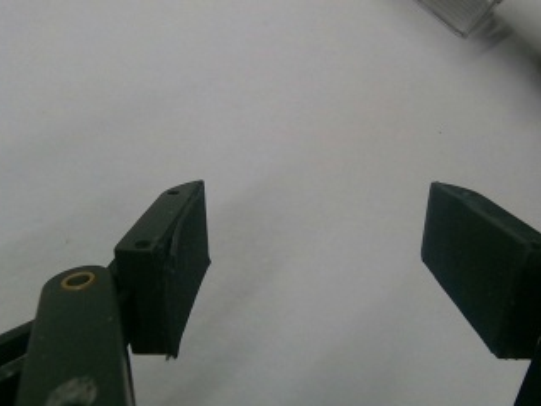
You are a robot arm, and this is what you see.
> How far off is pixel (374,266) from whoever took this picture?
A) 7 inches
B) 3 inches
A)
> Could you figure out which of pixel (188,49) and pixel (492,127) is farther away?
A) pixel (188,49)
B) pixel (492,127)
B)
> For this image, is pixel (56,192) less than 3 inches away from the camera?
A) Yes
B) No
B)
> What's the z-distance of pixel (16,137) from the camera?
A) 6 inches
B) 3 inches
A)
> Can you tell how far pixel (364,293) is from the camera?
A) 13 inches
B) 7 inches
B)
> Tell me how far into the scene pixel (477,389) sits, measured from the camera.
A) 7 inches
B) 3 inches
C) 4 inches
A)
